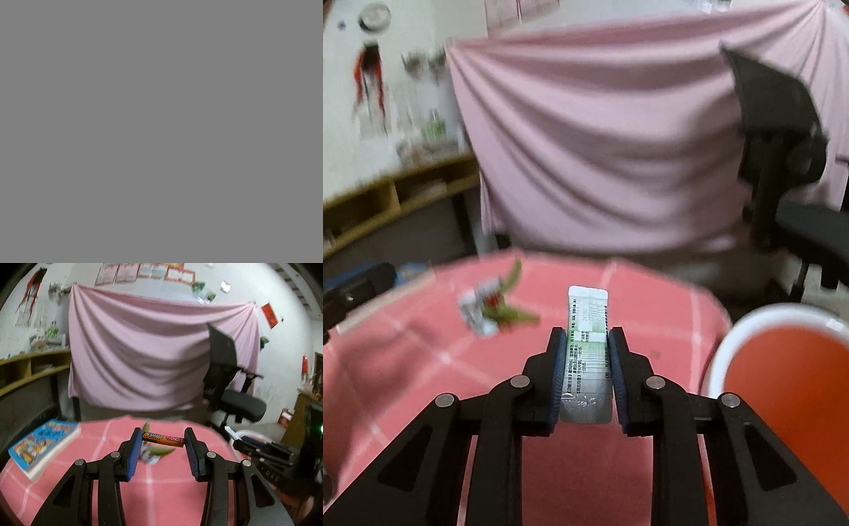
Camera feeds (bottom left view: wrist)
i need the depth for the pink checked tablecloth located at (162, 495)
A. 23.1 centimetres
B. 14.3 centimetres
B.
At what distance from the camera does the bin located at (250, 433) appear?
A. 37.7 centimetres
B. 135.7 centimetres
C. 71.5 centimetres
A.
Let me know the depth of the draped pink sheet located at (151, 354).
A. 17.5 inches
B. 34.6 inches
B.
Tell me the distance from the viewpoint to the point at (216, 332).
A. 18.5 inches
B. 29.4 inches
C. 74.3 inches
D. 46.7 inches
B.
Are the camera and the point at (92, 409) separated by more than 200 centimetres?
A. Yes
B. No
B.
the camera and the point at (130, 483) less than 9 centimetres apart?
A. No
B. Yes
A.
